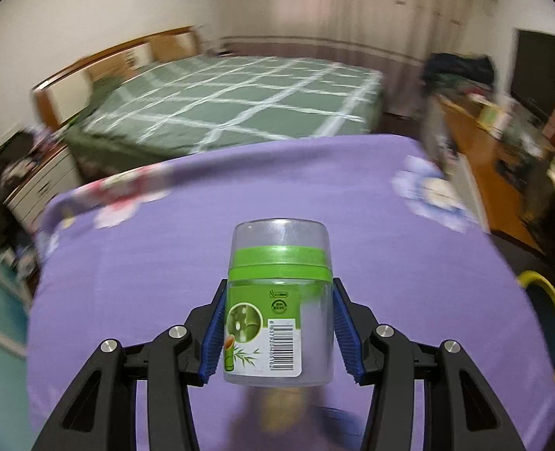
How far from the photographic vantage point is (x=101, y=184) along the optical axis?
26.5 cm

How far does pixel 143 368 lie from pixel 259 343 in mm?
43

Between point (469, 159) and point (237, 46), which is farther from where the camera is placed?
point (237, 46)

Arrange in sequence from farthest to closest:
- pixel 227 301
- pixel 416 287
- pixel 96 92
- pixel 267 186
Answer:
pixel 96 92, pixel 267 186, pixel 416 287, pixel 227 301

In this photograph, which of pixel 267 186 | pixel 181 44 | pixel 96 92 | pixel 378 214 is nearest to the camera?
pixel 378 214

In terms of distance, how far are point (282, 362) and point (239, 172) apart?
25.5cm

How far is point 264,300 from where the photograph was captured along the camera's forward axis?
86 mm

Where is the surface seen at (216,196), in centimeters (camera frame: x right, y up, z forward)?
(-7.3, 3.4, 28.0)

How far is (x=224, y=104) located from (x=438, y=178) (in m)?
0.958

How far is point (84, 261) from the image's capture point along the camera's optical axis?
215mm

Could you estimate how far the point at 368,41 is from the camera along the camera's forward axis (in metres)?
1.935

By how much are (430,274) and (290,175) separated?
0.204 meters

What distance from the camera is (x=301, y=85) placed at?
1159 mm

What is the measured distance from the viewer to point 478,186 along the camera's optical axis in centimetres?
63.1

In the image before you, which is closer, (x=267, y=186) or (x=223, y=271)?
(x=223, y=271)

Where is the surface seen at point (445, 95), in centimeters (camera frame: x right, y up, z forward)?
(139.0, 108.1, 139.6)

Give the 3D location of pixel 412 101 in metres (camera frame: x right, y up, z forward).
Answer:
(1.538, 1.419, 2.144)

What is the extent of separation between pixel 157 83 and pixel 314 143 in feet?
5.873

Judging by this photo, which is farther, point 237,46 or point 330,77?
point 237,46

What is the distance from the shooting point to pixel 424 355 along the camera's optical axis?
64mm

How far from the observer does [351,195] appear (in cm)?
28.0

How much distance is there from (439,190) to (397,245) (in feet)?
0.452

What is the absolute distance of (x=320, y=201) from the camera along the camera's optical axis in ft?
0.896
